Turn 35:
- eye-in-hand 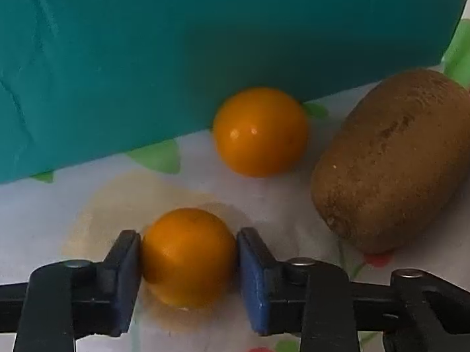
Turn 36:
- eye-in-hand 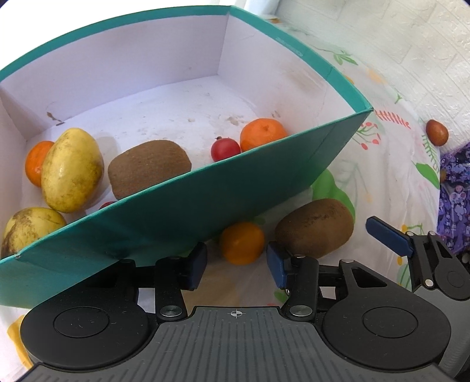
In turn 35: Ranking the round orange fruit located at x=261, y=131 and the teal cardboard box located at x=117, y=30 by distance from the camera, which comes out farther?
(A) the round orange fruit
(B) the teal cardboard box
(A) the round orange fruit
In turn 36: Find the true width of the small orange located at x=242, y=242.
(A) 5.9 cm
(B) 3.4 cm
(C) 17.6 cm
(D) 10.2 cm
(B) 3.4 cm
